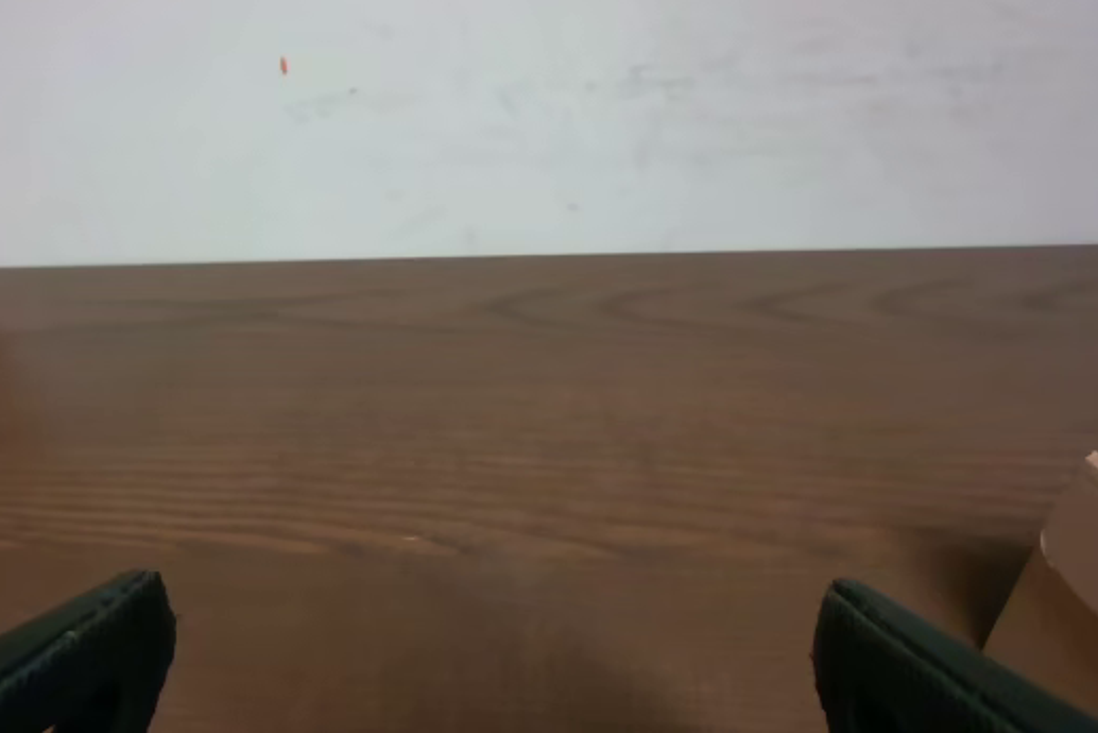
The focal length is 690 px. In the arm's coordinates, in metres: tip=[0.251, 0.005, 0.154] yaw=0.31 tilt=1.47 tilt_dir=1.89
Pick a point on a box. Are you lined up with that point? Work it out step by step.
Box: at (1079, 623)
Where the gripper would land if lowered vertically: below the picture
Offset right in the picture ≈ 0.185 m
Offset up in the picture ≈ 0.082 m
Picture right, in the arm's axes = (cos(yaw), sin(yaw)) = (cos(0.31), sin(0.31)) = (0.952, 0.305)
Picture up, in the arm's axes = (-sin(yaw), cos(yaw)) = (-0.305, 0.952)
Move = offset right * picture right + offset up * picture up = 0.185 * (0.952, 0.305) + 0.082 * (-0.305, 0.952) = (0.151, 0.134) m
Target = tip + move = (0.251, 0.005) + (0.151, 0.134) = (0.402, 0.139) m
Distance to move = sqrt(0.151^2 + 0.134^2) = 0.202 m
Lined up (within 0.02 m)? 0.202 >= 0.02, so no
